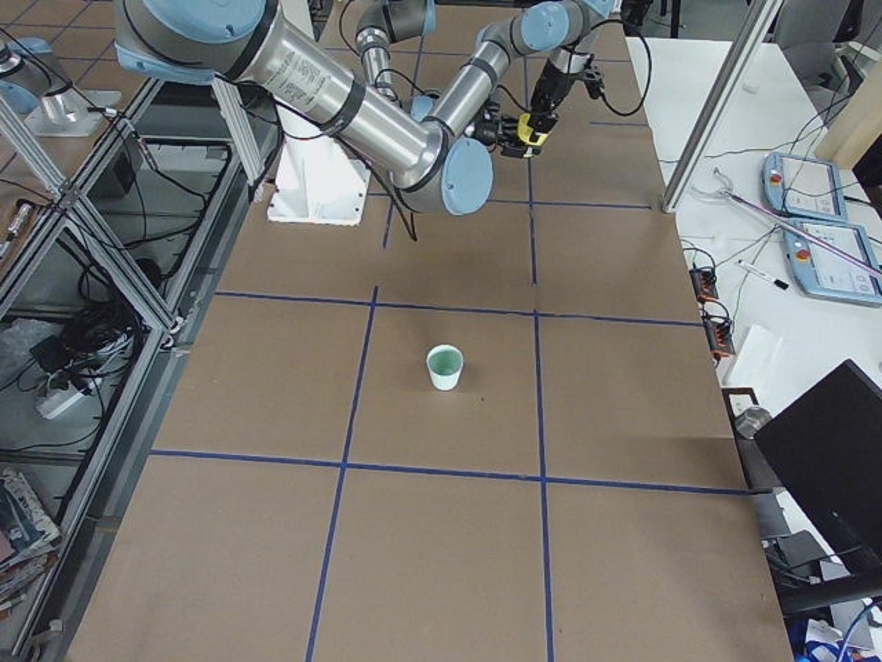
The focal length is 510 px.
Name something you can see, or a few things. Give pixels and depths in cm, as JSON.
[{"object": "reacher grabber tool", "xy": [790, 225], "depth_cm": 151.8}, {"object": "orange black connector strip", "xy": [718, 331], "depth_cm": 128.1}, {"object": "wooden board", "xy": [856, 127], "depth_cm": 159.9}, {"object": "stack of magazines", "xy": [28, 535], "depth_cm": 151.8}, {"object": "black laptop", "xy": [824, 448], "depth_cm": 82.8}, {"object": "aluminium frame post", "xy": [746, 50], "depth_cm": 105.6}]
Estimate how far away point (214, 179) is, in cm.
260.4
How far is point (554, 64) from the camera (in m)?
1.069
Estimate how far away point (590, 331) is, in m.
1.209
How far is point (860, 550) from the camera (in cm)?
84.5
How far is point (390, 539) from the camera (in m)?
0.940
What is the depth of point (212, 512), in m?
0.971
